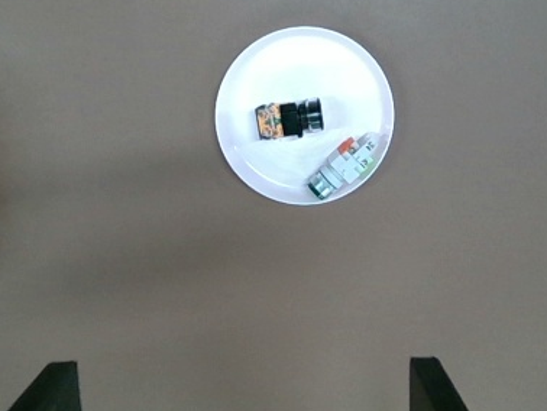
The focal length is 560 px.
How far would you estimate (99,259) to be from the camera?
0.638 meters

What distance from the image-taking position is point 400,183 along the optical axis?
60.5 centimetres

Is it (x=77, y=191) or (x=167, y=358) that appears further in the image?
(x=167, y=358)

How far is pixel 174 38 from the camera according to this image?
0.573m

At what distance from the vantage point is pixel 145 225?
626mm

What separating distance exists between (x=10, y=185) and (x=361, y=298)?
0.410 meters

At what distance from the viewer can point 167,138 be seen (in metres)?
0.601

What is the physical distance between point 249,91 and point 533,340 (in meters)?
0.429

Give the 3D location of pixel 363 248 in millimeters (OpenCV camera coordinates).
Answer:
(100, 47, 626)

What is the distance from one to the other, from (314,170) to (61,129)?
0.276 meters

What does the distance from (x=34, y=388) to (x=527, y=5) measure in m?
0.578

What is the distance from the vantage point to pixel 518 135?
58.7 centimetres

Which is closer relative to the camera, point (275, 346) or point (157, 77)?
point (157, 77)

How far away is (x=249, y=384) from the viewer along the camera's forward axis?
2.209 ft

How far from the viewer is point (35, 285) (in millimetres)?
649

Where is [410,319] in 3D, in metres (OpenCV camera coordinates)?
(0.156, 0.129, 0.646)

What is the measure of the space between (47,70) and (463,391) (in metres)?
0.593

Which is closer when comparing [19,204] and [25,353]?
[19,204]

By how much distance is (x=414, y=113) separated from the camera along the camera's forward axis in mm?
585

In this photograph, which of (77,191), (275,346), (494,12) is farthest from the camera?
(275,346)

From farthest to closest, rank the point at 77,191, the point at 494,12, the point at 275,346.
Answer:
the point at 275,346
the point at 77,191
the point at 494,12

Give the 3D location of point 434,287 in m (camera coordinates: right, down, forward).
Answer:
(0.182, 0.091, 0.635)

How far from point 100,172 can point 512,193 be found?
45.0 centimetres
